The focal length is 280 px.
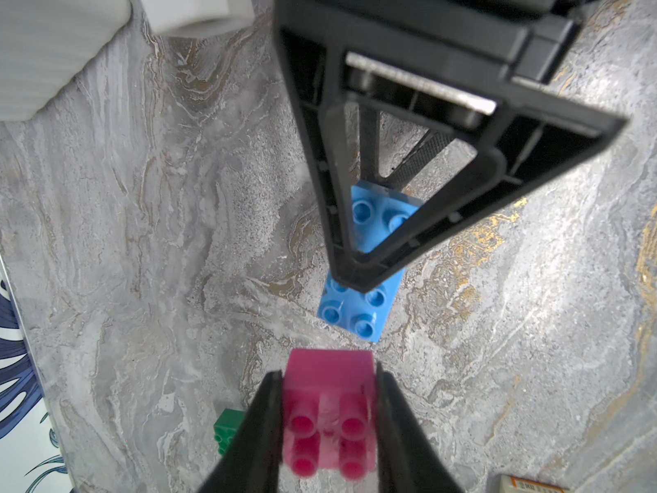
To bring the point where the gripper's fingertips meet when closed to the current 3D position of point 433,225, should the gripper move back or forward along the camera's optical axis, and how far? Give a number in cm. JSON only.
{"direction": "back", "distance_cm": 2.1}

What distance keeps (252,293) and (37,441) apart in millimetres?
503

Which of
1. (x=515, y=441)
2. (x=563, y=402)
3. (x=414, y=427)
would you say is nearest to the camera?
(x=414, y=427)

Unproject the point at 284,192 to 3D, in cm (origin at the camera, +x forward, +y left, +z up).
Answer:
(20.3, 3.3, 3.8)

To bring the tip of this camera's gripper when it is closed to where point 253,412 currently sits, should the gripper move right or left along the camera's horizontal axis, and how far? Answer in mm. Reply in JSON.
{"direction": "left", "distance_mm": 20}

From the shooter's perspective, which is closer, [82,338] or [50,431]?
[82,338]

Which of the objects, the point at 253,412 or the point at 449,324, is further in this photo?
the point at 449,324

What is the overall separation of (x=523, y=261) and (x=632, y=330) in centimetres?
7.3

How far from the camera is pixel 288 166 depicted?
0.642 feet

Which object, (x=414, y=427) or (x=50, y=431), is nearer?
(x=414, y=427)

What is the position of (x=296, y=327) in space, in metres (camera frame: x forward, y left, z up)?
(0.239, 0.027, -0.064)

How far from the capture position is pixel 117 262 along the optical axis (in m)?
0.278

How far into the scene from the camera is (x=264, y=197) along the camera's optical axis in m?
0.209

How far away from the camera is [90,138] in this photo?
239 millimetres

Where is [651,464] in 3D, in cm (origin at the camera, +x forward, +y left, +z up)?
(19.0, -21.8, -13.7)

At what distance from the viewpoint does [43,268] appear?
0.316m

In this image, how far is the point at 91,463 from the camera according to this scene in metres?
0.431

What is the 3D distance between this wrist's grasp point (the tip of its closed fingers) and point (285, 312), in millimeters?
145

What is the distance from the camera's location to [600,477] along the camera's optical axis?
0.203m

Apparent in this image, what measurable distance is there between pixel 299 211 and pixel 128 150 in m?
0.158

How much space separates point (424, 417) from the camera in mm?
231

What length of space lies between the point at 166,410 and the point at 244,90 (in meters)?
0.341

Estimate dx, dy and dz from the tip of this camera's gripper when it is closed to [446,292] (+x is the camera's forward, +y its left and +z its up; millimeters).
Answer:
(95, -81, 17)

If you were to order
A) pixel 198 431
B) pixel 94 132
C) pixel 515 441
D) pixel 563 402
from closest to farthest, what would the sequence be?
pixel 563 402 → pixel 515 441 → pixel 94 132 → pixel 198 431

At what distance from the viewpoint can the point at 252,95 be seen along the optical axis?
0.187 m

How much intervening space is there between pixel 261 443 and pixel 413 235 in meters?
0.060

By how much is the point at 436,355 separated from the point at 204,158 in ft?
0.743
